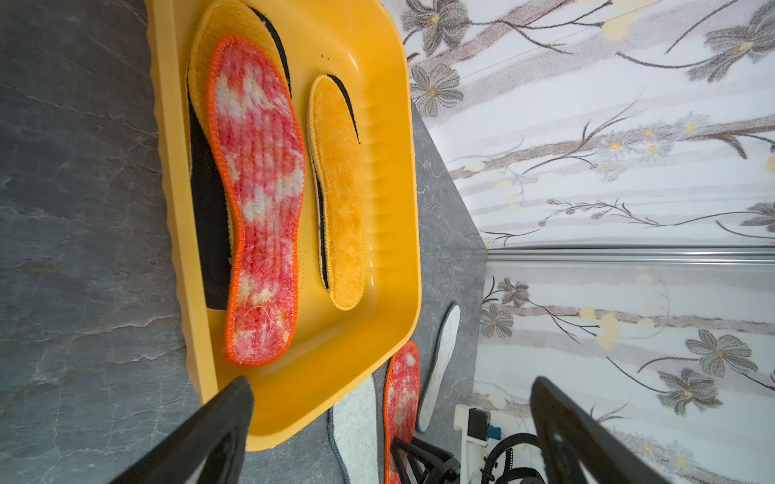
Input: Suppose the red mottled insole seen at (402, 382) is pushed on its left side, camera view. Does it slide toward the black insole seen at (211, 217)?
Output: No
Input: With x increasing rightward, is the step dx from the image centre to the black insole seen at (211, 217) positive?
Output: No
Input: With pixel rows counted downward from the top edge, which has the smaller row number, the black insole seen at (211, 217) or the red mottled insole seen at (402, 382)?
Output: The black insole
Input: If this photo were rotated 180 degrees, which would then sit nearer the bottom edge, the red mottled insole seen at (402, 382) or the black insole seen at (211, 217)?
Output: The black insole
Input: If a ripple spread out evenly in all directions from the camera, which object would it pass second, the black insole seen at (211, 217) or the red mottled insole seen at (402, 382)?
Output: The red mottled insole
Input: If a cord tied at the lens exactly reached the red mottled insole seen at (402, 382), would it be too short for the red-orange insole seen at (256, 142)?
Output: No
